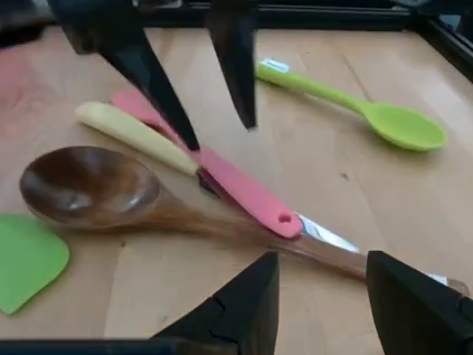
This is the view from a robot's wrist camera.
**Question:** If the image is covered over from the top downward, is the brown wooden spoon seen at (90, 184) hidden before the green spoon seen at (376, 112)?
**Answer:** no

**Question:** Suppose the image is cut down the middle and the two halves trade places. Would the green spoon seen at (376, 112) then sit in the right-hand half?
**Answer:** no

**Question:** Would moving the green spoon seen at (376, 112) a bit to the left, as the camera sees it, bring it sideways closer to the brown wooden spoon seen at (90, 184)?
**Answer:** yes

